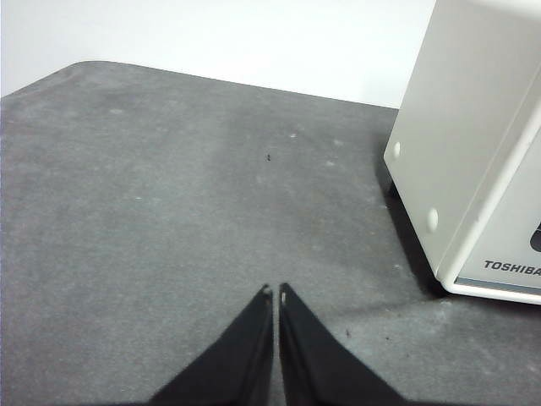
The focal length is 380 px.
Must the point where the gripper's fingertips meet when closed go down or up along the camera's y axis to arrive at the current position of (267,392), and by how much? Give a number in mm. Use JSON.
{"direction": "down", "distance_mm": 21}

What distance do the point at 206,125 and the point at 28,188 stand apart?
231 mm

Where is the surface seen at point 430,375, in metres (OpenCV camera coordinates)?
(0.096, 0.108, 0.241)

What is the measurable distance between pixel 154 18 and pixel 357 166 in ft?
1.363

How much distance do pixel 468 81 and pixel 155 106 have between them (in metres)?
0.406

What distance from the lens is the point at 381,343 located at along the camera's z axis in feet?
0.837

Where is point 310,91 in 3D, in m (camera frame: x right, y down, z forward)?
(0.060, -0.199, 0.686)

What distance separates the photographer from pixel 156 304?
25.4 cm

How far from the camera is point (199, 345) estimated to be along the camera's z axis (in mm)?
233

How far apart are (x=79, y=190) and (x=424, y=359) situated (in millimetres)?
309

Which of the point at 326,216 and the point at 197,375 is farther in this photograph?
the point at 326,216

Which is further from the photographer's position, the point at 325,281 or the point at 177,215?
the point at 177,215

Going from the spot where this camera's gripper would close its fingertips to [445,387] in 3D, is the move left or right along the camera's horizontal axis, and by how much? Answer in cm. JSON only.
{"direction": "right", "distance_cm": 10.2}

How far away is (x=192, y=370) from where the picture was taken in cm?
7.5

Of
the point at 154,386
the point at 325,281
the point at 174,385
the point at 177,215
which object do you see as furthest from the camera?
the point at 177,215

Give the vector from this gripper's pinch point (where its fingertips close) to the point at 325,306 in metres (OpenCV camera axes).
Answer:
(0.034, 0.044, 0.152)

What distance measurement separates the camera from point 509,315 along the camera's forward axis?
0.296 meters

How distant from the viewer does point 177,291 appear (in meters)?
0.266

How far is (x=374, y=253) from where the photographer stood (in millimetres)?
335

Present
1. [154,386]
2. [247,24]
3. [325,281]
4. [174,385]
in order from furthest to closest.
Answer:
1. [247,24]
2. [325,281]
3. [154,386]
4. [174,385]

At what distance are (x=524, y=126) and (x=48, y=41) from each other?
0.710 m

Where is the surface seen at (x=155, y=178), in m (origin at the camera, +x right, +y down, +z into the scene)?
(-0.121, -0.025, 0.382)

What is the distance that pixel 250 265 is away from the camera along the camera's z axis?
299mm

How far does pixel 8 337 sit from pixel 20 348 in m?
0.012

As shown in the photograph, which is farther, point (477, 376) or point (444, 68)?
point (444, 68)

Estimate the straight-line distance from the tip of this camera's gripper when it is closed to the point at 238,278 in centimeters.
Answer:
16.7

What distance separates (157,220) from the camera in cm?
32.7
